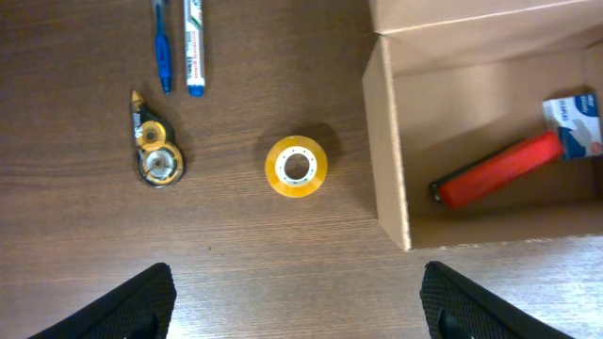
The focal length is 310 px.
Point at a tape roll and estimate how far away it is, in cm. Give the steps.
Position in the image: (296, 145)
Endpoints: (265, 166), (327, 166)
Apparent size = 327 − 265 = 62 px
Physical size ≈ 5.5 cm
Distance from the camera = focal length × physical size ÷ apparent size = 310 × 5.5 ÷ 62 = 27.5 cm
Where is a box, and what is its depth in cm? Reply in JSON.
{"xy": [474, 57], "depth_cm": 25.2}
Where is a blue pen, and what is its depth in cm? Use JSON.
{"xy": [162, 42], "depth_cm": 29.1}
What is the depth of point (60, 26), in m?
0.314
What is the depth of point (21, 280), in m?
0.325
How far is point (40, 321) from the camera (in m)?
0.324
